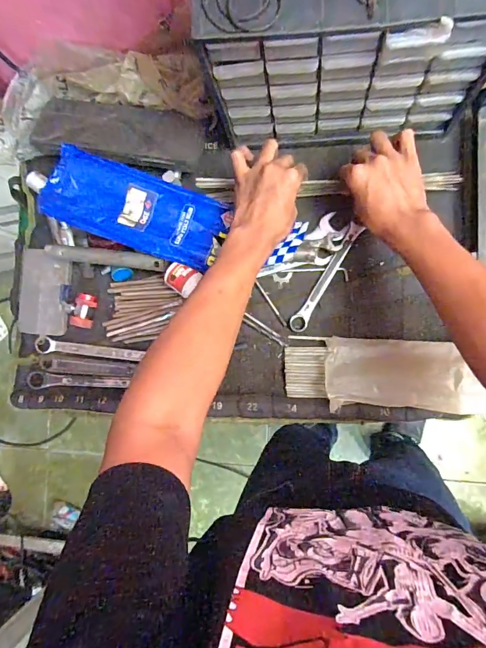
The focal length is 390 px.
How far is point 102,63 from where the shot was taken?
53.7 cm

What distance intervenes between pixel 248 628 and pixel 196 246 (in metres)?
0.42

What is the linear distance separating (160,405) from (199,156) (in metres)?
0.40

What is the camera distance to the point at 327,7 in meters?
0.34

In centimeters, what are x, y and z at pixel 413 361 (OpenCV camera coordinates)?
(21.1, 4.7, 47.8)

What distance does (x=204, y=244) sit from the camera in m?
0.53

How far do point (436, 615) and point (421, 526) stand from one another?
10.9cm

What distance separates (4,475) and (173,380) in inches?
55.51

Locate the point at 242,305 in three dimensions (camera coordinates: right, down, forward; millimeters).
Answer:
(-1, -19, 412)

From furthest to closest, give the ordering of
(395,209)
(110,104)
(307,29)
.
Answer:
(110,104) → (395,209) → (307,29)

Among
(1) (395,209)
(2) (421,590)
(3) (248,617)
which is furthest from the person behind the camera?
(1) (395,209)

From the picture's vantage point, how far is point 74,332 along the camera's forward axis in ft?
1.85

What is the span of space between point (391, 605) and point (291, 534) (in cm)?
9.0

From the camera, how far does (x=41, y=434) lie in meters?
1.36

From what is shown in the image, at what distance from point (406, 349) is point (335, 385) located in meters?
0.10

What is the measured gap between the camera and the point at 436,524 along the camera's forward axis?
0.33m

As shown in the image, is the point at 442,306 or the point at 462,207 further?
the point at 462,207

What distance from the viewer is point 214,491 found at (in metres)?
1.29

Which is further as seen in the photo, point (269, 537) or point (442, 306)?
point (442, 306)

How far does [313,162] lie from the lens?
623mm

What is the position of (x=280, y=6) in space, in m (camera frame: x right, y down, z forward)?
(0.034, -0.289, 0.351)

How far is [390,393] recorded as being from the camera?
47.4cm

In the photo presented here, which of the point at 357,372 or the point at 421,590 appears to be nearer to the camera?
the point at 421,590
